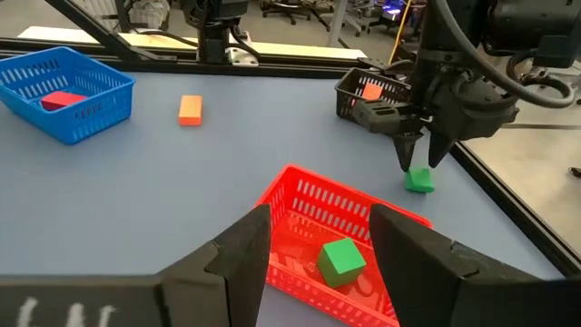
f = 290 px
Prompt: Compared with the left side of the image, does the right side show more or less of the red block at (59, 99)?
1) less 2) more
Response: 1

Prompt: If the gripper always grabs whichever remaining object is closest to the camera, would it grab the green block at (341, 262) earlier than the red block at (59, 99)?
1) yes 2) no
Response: 1

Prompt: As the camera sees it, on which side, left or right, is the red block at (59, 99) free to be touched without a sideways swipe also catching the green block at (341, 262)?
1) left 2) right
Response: 1

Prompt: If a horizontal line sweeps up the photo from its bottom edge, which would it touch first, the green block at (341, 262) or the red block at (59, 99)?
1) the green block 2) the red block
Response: 1

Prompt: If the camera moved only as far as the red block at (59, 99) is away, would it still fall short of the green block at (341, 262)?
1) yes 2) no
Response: 2

